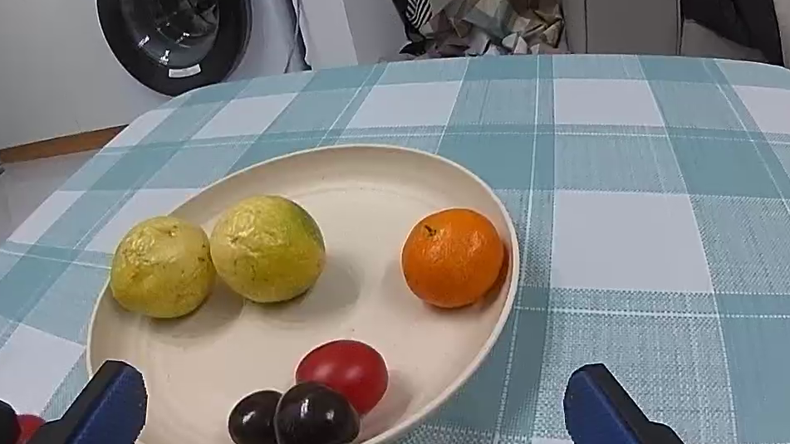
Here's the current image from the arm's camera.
The orange near column 453, row 256 measures 40 millimeters across.
The 3D distance between the washing machine near column 176, row 9 and the small red tomato near column 352, row 368 comes to 1458 millimeters.
